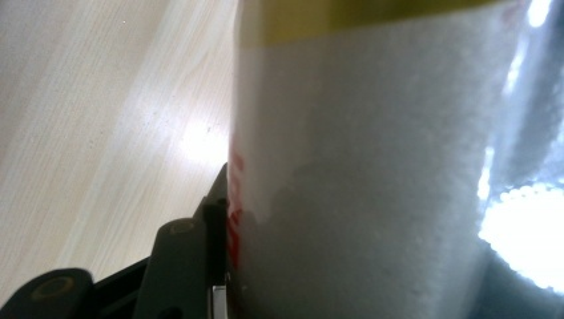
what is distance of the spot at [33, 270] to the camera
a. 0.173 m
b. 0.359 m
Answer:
a
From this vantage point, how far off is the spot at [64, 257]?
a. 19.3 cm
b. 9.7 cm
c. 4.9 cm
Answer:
a
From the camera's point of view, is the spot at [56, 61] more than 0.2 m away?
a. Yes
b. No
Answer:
b
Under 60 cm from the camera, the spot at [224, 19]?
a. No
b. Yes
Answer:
b
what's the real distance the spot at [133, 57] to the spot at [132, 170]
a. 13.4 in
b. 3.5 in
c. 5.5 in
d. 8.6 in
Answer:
b
